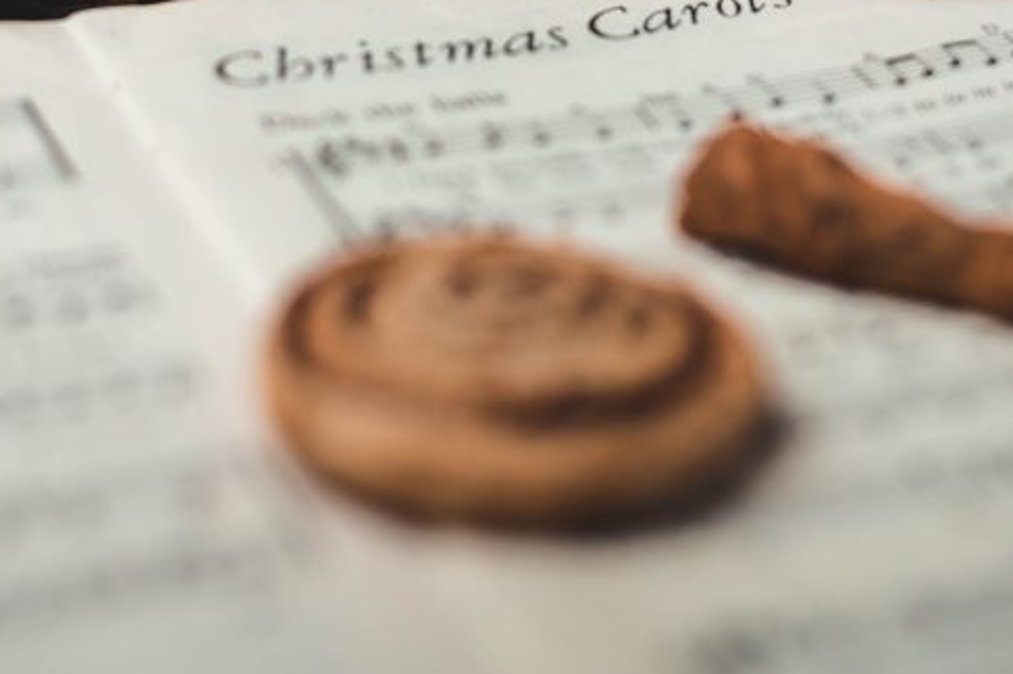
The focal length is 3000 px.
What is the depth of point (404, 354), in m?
0.34
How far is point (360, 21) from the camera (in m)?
0.42
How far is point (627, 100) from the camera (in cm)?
40.1
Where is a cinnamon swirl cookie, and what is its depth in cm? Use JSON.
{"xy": [508, 383], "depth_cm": 33.5}
